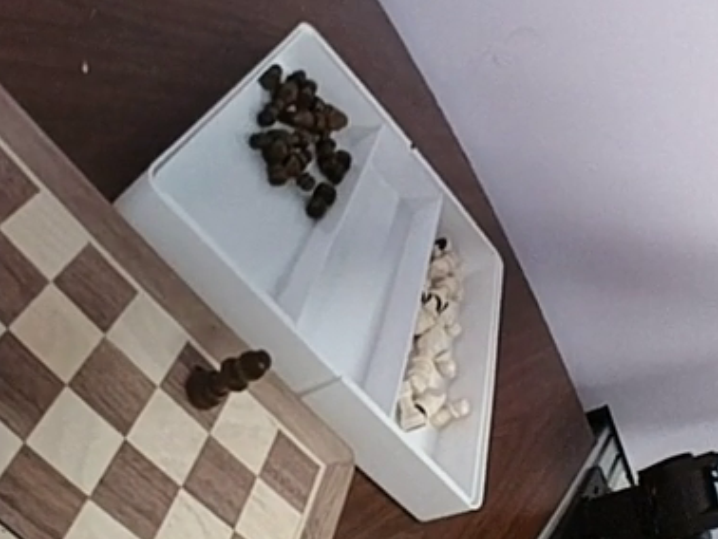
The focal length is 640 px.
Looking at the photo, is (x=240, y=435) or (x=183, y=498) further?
(x=240, y=435)

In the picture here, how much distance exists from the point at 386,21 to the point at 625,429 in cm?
59.9

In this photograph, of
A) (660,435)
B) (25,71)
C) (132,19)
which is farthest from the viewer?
(660,435)

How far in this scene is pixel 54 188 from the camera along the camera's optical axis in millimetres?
250

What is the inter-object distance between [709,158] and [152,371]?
2.195 feet

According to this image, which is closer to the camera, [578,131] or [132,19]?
[132,19]

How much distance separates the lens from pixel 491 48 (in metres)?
0.793

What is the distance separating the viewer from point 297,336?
1.008ft

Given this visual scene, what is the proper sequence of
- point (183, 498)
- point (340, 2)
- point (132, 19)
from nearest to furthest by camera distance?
point (183, 498)
point (132, 19)
point (340, 2)

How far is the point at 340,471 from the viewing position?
1.027ft

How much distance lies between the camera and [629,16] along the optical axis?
0.694 meters

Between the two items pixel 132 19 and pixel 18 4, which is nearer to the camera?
pixel 18 4

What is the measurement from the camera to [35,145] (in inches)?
9.88

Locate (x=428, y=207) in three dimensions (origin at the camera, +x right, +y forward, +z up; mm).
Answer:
(59, 542, 52)

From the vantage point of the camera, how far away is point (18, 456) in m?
0.188

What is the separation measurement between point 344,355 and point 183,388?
0.148 m

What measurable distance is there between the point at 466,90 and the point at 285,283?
1.764 ft

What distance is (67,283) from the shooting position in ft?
0.773

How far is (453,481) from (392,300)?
135 mm

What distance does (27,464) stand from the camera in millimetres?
190

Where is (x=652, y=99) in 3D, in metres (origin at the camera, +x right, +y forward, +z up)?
(0.352, 0.695, 0.202)

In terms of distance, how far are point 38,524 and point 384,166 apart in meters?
0.413

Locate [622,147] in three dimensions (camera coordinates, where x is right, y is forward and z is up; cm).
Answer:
(31.8, 72.1, 14.7)
